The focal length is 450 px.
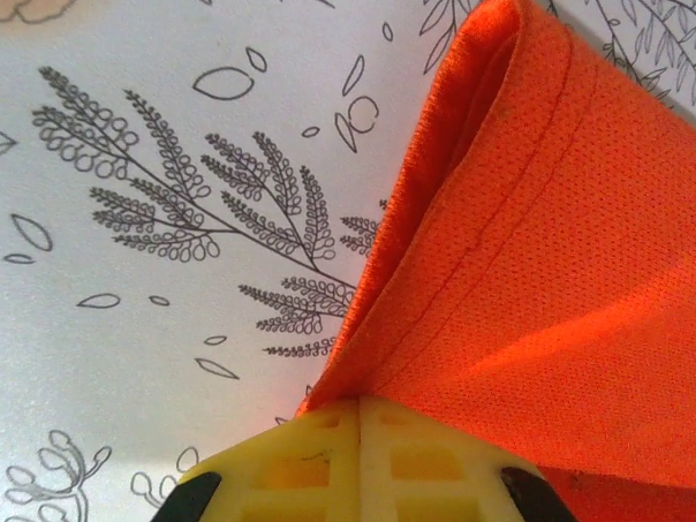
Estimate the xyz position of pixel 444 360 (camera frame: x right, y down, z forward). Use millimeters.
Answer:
(20, 21, 95)

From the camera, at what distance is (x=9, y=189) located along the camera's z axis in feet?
0.21

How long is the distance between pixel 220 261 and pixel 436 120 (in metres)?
0.05

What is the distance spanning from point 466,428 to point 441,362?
22mm

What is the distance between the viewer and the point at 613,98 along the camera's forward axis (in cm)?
8.4

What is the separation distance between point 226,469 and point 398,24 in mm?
76

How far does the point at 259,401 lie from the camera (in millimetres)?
91

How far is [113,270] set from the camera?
0.07 m

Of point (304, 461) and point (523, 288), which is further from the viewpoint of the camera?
point (523, 288)

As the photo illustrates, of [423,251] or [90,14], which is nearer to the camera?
[90,14]

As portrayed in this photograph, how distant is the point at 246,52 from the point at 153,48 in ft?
0.04

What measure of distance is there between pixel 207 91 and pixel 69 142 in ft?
0.07

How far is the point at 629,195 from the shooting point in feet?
0.30

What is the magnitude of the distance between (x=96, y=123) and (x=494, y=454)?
7.6 cm

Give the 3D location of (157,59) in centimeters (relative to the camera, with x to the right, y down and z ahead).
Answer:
(-2.8, -2.9, 6.5)

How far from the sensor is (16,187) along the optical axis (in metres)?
0.06

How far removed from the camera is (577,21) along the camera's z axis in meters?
0.09

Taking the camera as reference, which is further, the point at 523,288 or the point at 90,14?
the point at 523,288

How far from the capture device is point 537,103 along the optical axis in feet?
0.26

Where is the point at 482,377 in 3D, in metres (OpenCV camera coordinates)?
(0.030, 0.026, 0.100)

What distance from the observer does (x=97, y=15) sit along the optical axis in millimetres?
61
